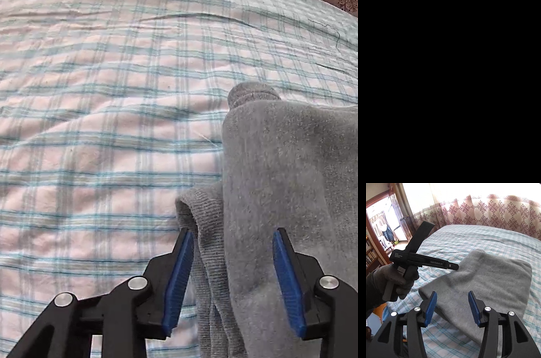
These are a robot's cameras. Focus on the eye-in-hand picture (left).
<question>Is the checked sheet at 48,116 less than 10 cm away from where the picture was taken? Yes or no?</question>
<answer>no</answer>
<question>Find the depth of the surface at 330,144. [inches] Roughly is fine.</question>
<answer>6 in from the camera.</answer>
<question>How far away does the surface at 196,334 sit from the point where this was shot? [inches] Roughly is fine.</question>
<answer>Roughly 6 in from the viewpoint.</answer>
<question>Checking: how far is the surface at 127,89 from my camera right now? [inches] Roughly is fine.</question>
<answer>It's roughly 10 in from the lens.</answer>
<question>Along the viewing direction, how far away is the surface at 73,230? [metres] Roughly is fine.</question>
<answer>That's 0.18 m.</answer>
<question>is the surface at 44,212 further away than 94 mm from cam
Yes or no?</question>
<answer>yes</answer>
